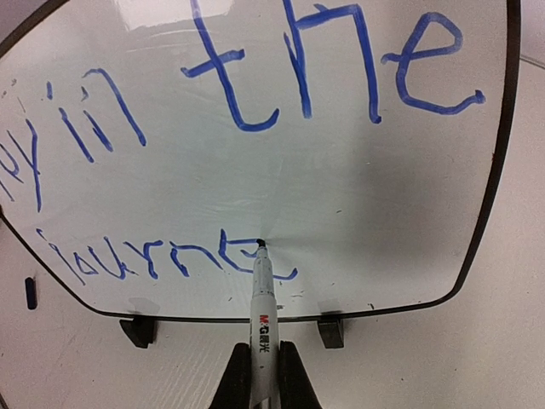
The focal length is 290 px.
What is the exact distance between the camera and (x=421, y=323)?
7.07 inches

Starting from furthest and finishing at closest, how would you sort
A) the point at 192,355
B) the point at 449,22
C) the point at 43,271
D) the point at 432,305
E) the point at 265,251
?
the point at 43,271, the point at 192,355, the point at 432,305, the point at 265,251, the point at 449,22

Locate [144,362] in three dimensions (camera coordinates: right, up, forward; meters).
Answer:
(-0.108, -0.137, 0.220)

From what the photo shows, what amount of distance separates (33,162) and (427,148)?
19.0 cm

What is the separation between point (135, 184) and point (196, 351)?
156mm

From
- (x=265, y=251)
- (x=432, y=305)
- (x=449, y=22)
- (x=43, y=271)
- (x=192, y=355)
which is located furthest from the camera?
(x=43, y=271)

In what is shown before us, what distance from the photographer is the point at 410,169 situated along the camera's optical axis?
104 mm

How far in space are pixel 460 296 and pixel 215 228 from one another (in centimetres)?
18.1

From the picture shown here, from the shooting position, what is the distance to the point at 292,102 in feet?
0.30

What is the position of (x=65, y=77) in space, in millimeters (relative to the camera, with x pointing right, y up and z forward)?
(-82, 53, 92)

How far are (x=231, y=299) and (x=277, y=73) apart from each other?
0.458ft

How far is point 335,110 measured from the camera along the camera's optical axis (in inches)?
3.66

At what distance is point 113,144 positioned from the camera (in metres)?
0.11

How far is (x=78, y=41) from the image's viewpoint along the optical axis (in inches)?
3.22

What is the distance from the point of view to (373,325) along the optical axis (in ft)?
0.62

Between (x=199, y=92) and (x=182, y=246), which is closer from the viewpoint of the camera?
(x=199, y=92)

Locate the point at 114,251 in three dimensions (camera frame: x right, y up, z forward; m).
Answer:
(-0.095, -0.027, 0.165)

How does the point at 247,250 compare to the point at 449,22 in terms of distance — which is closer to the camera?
the point at 449,22

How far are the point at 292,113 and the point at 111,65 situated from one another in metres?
0.07

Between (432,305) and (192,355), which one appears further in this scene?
(192,355)

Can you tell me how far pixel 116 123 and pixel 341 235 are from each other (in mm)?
109

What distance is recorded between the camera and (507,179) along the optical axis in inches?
7.97

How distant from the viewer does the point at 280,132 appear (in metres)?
0.10
